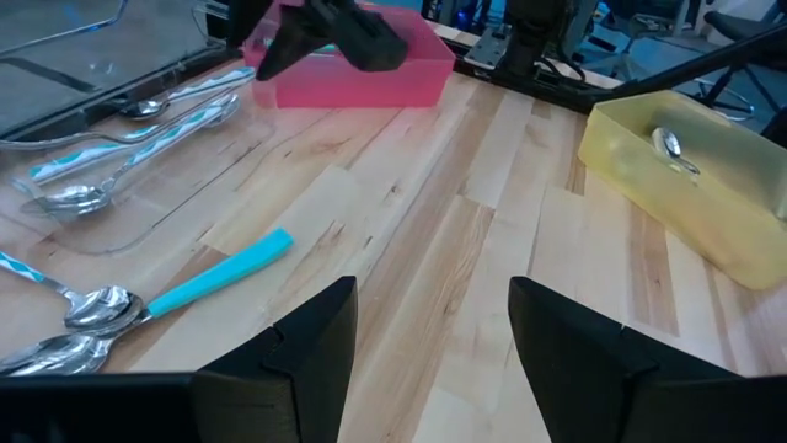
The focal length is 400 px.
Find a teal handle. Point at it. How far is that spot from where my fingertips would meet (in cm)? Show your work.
Where the fingertips would meet: pixel (434, 295), depth: about 11.0 cm
Teal handle: pixel (266, 251), depth: about 30.9 cm
Ahead = object depth - fingertip depth = 30.9 - 11.0 = 19.9 cm
Right of the fingertips: about -11.2 cm
Down from the fingertips: about 0.1 cm
Total distance = sqrt(ahead^2 + right^2 + down^2) = sqrt(19.9^2 + (-11.2)^2 + 0.1^2) = 22.8 cm
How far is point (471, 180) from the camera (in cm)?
43.6
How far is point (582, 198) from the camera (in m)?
0.444
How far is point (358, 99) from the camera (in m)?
0.494
